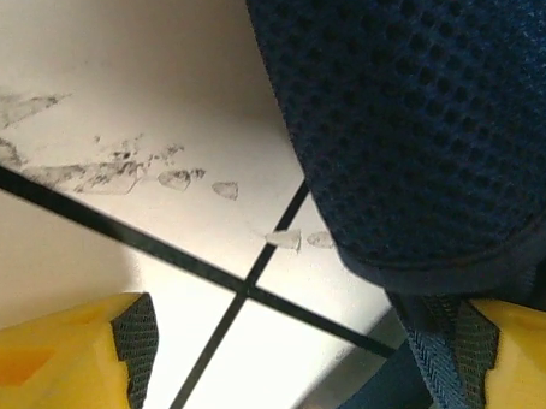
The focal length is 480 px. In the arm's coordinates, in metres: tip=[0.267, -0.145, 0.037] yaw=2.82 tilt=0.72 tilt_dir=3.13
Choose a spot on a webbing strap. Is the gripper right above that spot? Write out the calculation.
Webbing strap: at (446, 360)
Spot straight below the gripper: (231, 264)
Error right in the picture ≈ 0.022 m
Error up in the picture ≈ -0.009 m
Picture right, in the arm's axes = (cos(yaw), sin(yaw)) = (cos(2.82), sin(2.82)) = (-0.949, 0.316)
Picture up, in the arm's axes = (-sin(yaw), cos(yaw)) = (-0.316, -0.949)
Move = error right × picture right + error up × picture up = 0.022 × (-0.949, 0.316) + (-0.009) × (-0.316, -0.949) = (-0.018, 0.015) m
Goal = tip + move = (0.267, -0.145) + (-0.018, 0.015) = (0.249, -0.130) m
Distance to move = √((-0.018)² + 0.015²) = 0.023 m
Lined up (within 0.02 m)? 0.023 ≥ 0.02, so no
